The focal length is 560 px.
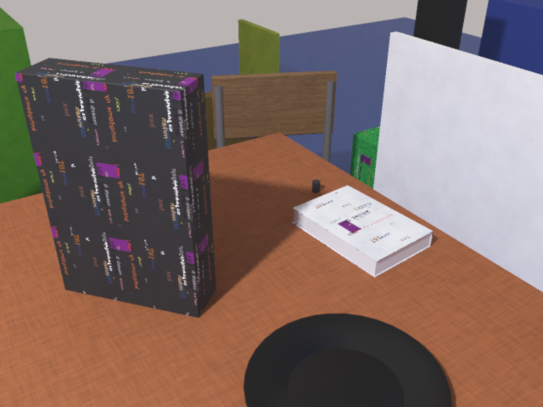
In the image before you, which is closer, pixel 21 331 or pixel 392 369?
pixel 392 369

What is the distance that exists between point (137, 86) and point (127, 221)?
0.174 m

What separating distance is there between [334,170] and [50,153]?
0.568 m

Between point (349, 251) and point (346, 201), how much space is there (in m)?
0.122

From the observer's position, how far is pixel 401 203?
1.436 metres

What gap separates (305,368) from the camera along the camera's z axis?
643mm

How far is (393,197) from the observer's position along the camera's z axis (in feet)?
4.781

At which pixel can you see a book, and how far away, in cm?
[362,230], 84.7 cm

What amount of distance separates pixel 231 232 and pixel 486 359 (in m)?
0.417

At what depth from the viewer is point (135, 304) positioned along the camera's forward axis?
0.743 meters

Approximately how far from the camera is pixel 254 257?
835mm

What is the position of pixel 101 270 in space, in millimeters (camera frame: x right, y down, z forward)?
(-219, 86, 729)

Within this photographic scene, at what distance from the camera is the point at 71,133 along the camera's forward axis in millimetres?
634

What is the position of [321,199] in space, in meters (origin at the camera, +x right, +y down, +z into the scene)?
(0.082, -0.006, 0.926)

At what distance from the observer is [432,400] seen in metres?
0.592

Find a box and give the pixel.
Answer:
[125, 180]

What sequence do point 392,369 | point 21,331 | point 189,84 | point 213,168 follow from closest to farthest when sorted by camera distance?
point 189,84 → point 392,369 → point 21,331 → point 213,168

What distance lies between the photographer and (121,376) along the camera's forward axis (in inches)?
25.14
